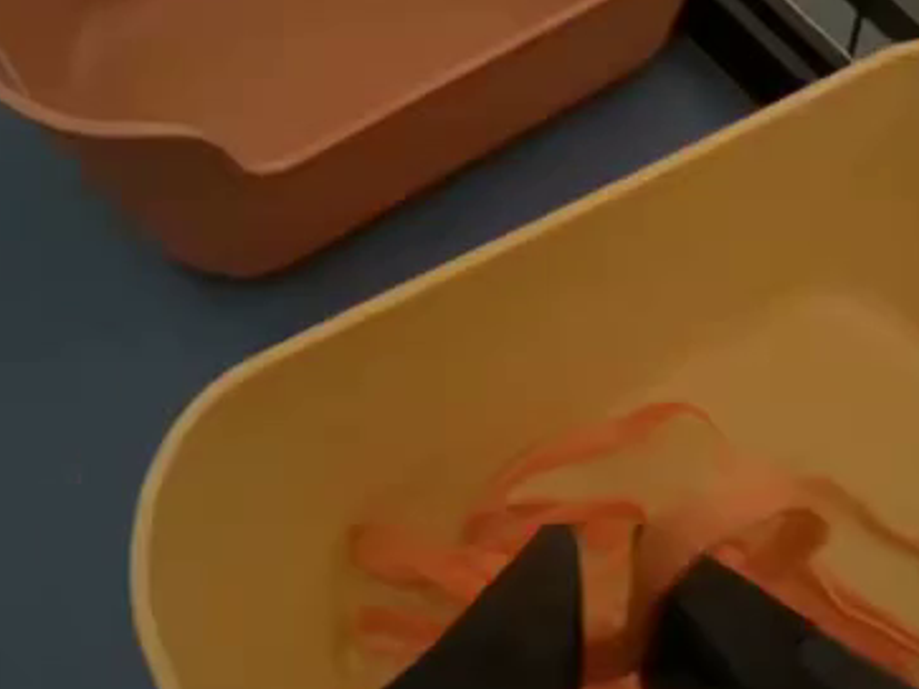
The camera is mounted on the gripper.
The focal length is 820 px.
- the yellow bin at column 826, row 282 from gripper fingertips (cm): 14.2
